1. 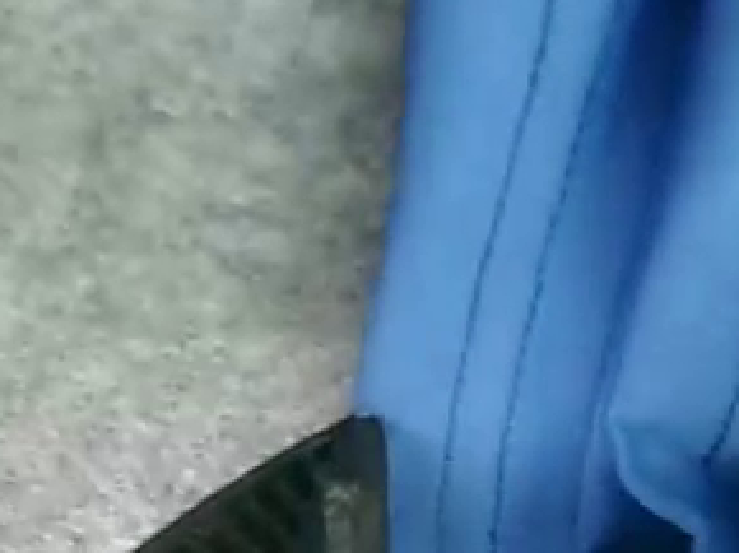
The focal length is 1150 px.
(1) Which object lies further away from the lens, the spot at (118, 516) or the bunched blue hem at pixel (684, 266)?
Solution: the spot at (118, 516)
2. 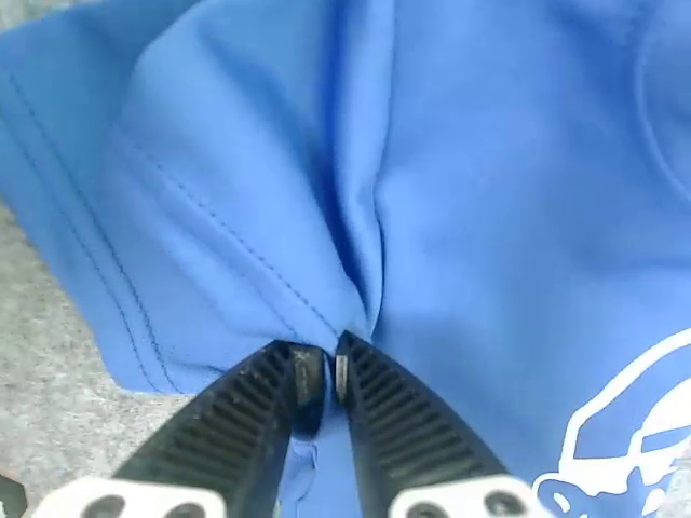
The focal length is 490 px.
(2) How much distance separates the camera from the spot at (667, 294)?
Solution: 139 millimetres
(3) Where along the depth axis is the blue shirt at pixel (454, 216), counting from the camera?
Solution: 135 millimetres
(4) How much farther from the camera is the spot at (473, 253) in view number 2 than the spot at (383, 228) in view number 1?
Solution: 28 millimetres
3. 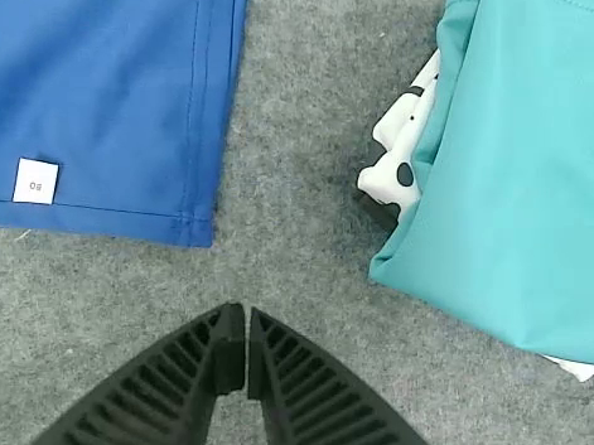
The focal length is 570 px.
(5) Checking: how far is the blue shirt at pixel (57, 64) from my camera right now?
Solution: 232 millimetres
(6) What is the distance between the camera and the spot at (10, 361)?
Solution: 233 millimetres
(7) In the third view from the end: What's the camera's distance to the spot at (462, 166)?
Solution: 99 millimetres
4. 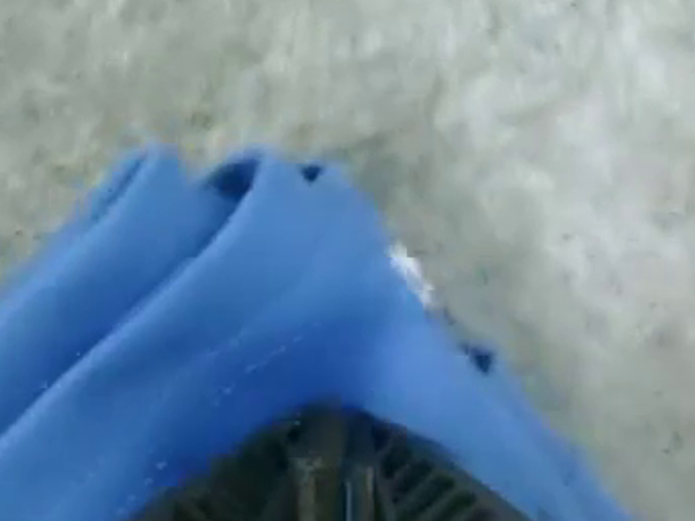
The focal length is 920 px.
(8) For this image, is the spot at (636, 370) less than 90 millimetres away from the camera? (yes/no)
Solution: no
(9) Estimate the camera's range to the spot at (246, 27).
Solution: 139 millimetres
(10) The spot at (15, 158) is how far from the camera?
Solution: 142 millimetres
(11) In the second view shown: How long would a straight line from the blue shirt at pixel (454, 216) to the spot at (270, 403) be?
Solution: 70 millimetres
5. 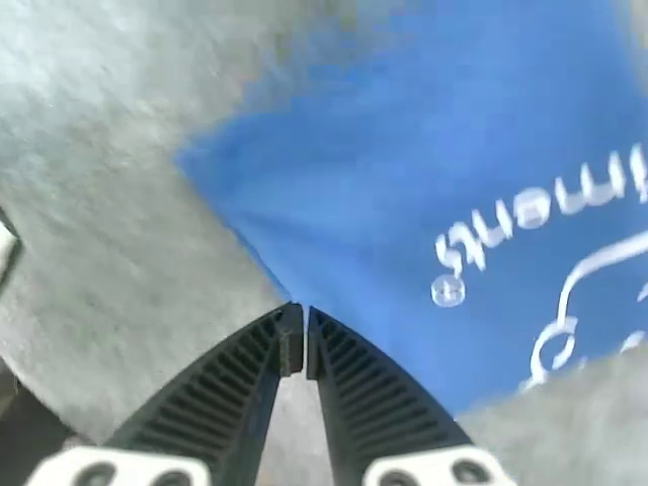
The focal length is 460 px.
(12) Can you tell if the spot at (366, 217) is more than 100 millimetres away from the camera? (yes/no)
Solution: yes
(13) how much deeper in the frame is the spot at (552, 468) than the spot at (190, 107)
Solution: 92 millimetres
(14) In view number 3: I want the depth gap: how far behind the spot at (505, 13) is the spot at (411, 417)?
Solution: 46 millimetres
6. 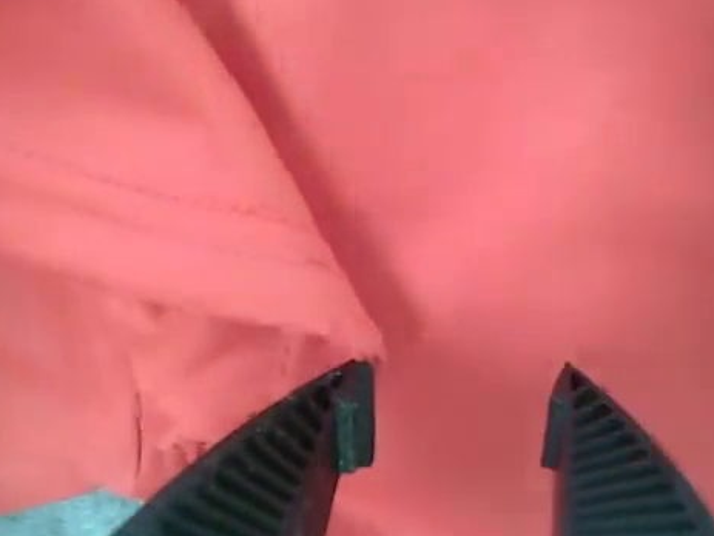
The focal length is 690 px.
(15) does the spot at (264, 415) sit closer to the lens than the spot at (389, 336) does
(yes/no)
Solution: yes
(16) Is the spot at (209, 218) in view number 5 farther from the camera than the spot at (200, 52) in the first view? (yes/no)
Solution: yes
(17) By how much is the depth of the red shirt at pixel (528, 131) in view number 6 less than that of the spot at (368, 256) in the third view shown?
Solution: 143 millimetres
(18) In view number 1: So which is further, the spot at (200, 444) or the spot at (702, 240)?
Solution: the spot at (200, 444)
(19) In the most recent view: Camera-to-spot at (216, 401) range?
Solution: 142 millimetres
